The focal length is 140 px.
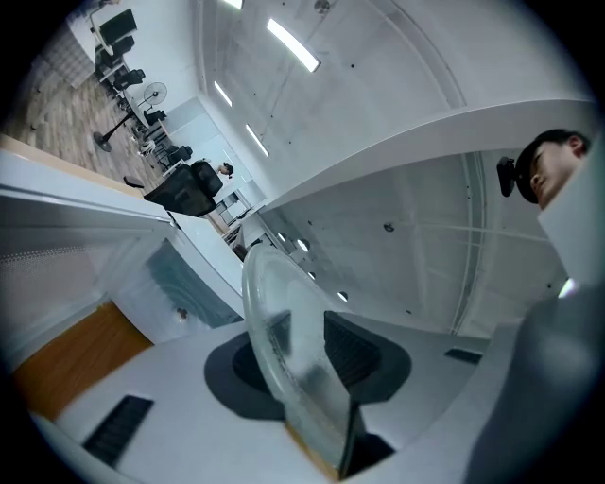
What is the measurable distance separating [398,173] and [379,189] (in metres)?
0.419

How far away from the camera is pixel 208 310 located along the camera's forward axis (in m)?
0.409

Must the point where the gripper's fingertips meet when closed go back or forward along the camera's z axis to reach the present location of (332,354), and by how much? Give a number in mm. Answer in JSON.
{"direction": "back", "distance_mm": 24}

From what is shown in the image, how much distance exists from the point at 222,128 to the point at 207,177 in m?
4.022

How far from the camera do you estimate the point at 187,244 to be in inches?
7.60

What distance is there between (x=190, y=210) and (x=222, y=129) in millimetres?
4169

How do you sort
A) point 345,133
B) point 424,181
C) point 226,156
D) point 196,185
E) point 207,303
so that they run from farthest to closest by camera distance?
point 226,156, point 345,133, point 424,181, point 196,185, point 207,303

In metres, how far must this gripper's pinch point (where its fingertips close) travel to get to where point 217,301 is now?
0.465

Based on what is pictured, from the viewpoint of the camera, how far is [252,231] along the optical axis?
5608 millimetres

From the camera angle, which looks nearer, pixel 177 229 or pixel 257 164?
pixel 177 229

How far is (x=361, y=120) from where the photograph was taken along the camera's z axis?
1.541 meters

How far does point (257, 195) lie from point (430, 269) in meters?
5.001

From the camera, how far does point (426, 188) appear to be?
150.1cm

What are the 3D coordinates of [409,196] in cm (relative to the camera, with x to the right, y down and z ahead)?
(156.2, -69.2, 175.4)

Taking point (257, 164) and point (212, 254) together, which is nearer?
point (212, 254)

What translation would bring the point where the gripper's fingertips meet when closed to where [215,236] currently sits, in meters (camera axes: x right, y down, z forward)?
(-0.255, -0.072, 0.254)

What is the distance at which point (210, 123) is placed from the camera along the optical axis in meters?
3.086

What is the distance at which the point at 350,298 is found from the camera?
512.8cm

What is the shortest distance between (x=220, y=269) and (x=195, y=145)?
16.445ft

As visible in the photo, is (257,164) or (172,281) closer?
(172,281)

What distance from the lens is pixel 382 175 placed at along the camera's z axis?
1872 millimetres

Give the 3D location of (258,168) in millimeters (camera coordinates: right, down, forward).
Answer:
(-1417, -2373, 4126)

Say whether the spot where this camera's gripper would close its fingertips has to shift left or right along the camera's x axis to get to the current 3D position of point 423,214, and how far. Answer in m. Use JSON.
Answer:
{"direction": "right", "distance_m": 1.798}

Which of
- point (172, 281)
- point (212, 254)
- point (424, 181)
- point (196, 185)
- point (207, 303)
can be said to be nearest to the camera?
point (212, 254)

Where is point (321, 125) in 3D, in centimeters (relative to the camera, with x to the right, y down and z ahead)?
(31.9, -202.1, 202.1)

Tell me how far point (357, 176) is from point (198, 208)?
1.442 m

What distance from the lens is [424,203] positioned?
5.373ft
